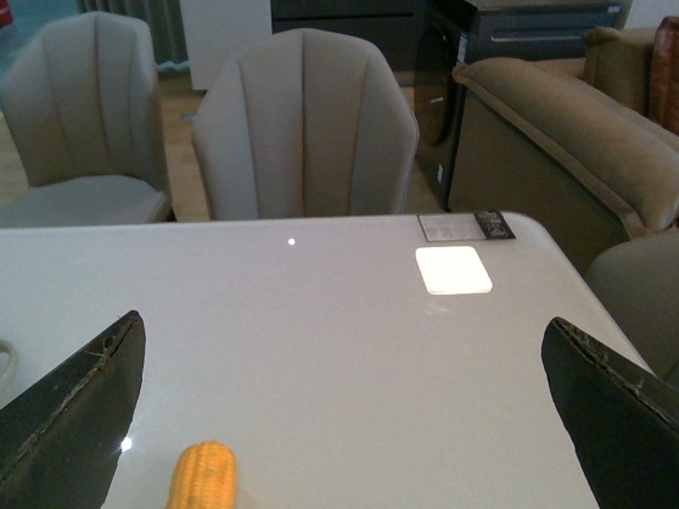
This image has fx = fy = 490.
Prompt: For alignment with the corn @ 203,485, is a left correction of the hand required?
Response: Yes.

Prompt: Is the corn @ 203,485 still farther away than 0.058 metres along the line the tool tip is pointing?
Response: Yes.

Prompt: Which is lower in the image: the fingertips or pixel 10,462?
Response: Pixel 10,462.

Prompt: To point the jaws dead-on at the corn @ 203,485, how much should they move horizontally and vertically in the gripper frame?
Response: 0.082 metres to the left, then 0.276 metres down.

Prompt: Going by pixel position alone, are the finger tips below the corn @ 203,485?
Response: No.

